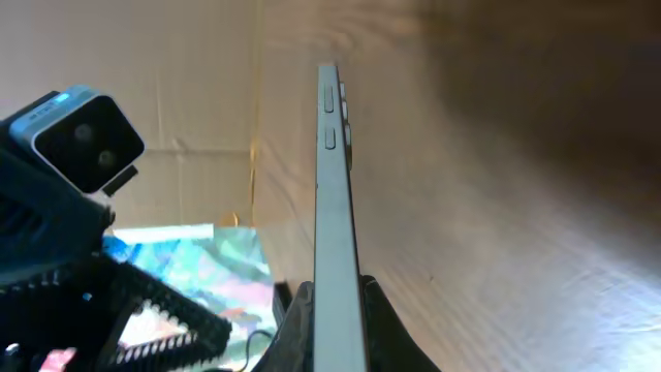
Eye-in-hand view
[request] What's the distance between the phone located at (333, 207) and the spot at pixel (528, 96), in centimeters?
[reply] ~11.7 cm
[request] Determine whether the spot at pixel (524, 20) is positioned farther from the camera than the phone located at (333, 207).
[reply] Yes
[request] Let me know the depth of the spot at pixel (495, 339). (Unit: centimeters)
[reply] ~16.9 cm
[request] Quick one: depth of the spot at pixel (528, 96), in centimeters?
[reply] ~14.9 cm
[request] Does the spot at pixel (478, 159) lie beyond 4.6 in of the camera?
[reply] Yes
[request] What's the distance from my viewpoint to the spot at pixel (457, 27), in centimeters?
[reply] ~18.9 cm
